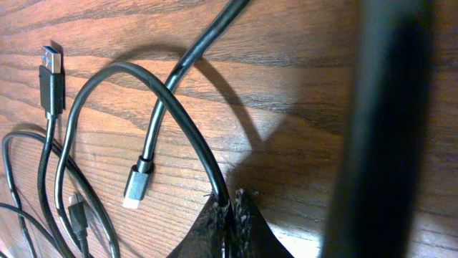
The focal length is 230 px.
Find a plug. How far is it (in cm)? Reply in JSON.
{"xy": [51, 77], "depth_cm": 13.4}
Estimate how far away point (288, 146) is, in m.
0.08
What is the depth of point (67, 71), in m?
0.13
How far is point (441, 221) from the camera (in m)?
0.06
